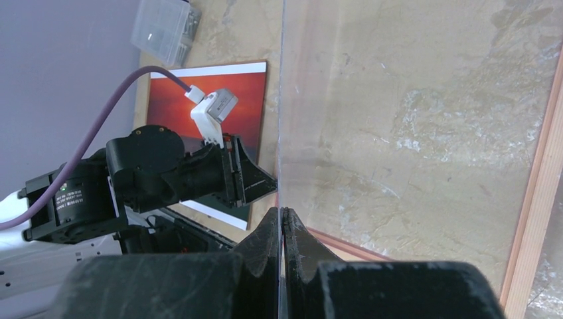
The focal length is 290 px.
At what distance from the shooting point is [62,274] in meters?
0.457

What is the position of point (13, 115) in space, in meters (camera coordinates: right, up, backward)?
(-0.588, 0.104, -0.613)

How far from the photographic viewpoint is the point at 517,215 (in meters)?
0.294

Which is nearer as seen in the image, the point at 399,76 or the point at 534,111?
the point at 534,111

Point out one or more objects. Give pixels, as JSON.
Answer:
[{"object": "clear pane", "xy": [281, 133]}]

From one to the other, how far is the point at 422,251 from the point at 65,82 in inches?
32.08

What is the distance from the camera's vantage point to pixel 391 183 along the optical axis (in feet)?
1.220

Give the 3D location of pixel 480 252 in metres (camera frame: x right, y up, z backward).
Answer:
(0.212, -0.097, -0.313)

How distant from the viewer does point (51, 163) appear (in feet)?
2.227

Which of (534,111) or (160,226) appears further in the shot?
(160,226)

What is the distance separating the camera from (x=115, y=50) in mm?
738

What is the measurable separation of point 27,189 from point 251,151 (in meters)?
0.305

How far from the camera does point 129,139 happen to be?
0.900 feet

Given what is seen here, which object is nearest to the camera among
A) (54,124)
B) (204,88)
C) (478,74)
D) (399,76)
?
(478,74)

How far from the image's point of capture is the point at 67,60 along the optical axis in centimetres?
66.6

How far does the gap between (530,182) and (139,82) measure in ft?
2.756

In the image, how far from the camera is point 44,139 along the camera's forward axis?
66.1cm

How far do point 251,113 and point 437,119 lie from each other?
11.84 inches
